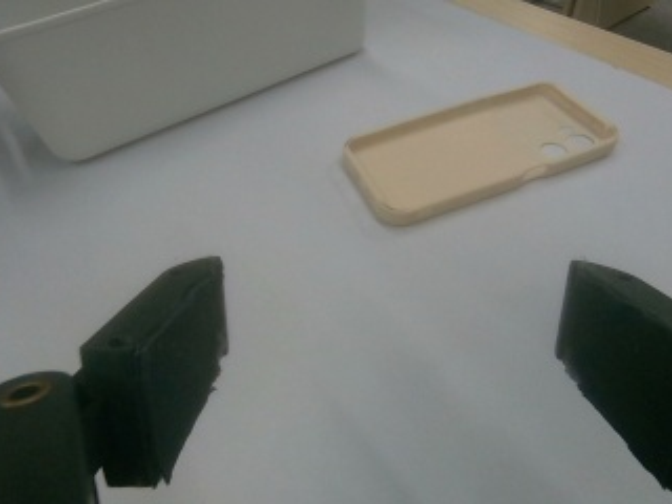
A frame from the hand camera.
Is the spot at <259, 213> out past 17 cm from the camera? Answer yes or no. yes
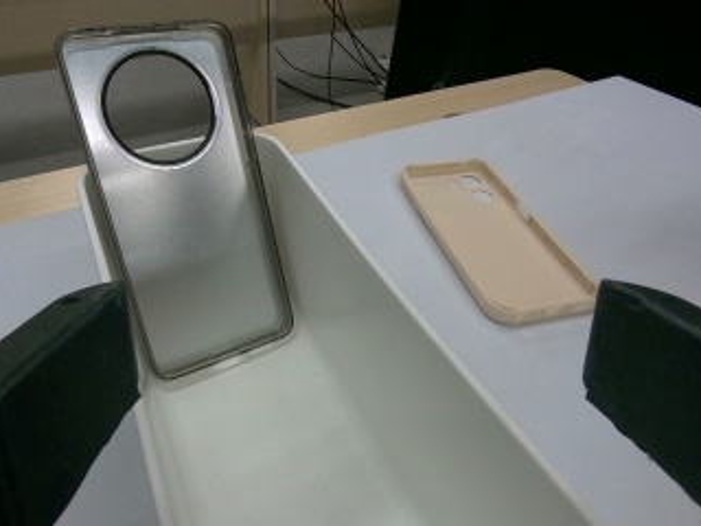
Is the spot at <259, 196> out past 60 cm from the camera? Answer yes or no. no
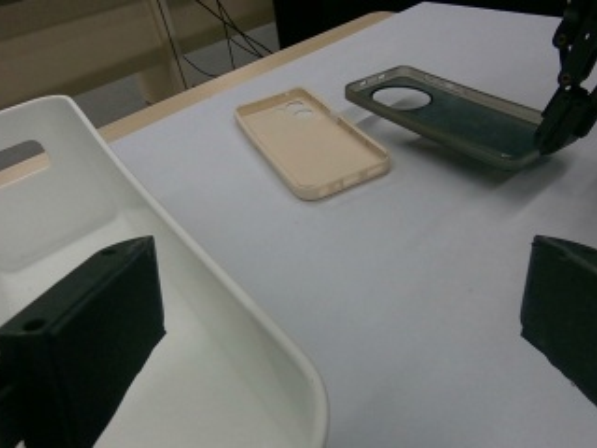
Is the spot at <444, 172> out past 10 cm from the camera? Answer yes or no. yes
